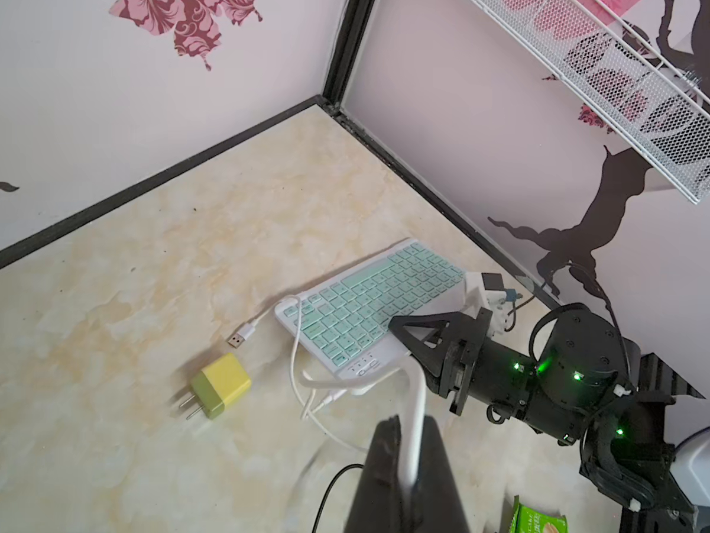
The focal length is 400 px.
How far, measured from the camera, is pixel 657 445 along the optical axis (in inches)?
11.99

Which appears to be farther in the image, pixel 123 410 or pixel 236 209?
pixel 236 209

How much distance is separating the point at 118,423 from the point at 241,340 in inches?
4.90

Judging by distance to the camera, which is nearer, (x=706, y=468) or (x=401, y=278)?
(x=706, y=468)

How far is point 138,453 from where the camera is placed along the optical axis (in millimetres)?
401

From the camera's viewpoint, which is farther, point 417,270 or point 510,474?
point 417,270

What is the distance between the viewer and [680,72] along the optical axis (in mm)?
411

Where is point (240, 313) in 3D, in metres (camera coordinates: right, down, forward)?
(-0.129, 0.047, 0.489)

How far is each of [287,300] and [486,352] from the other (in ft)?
0.810

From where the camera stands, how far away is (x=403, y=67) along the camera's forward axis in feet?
2.135

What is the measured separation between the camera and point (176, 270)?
488mm

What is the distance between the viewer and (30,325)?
1.384ft

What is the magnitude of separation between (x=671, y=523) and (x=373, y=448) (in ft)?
2.118

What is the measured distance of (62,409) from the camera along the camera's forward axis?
1.312ft

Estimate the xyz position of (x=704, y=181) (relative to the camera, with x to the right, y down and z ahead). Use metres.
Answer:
(0.448, -0.101, 0.451)

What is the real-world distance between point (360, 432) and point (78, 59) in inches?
17.74

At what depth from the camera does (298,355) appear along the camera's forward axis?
486mm
